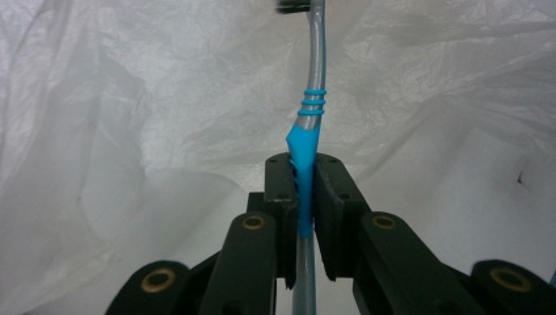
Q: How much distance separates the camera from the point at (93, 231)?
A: 187 mm
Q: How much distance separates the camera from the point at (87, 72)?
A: 222 mm
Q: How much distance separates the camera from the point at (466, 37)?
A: 249 mm
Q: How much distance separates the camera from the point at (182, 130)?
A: 210 mm
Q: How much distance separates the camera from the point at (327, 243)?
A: 81 mm
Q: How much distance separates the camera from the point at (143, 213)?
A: 192 mm
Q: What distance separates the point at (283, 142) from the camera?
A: 210 mm
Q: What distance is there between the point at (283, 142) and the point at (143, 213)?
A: 109 mm
